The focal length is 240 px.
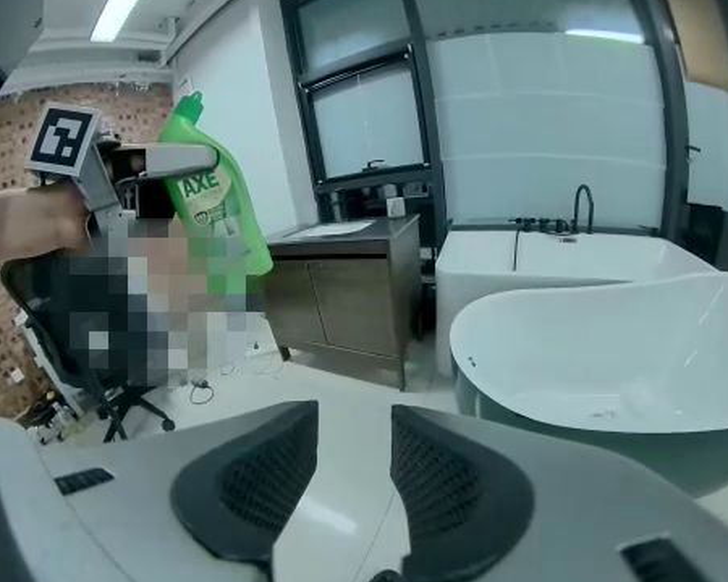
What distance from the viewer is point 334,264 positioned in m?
0.941

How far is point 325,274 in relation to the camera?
0.980m

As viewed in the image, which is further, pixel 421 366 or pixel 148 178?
pixel 421 366

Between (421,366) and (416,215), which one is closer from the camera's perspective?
(416,215)

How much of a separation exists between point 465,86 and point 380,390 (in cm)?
177.7

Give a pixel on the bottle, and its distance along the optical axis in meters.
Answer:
(217, 207), 0.232 meters

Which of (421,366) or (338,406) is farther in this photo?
(421,366)

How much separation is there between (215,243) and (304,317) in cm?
93.8

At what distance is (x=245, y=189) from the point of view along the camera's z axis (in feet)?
0.803

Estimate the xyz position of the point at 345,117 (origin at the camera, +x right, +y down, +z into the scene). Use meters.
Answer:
(-0.124, -1.222, 1.501)

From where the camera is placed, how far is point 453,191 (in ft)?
4.861

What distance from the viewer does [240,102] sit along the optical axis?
55.18 inches

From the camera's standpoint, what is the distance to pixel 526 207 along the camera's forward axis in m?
1.329

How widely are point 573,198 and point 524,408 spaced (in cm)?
147.1

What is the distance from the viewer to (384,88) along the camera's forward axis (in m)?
1.311

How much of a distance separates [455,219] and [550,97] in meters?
0.961

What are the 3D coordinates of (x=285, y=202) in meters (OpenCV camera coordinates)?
(-0.553, -0.625, 1.623)

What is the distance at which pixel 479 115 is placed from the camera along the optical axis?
1202 mm
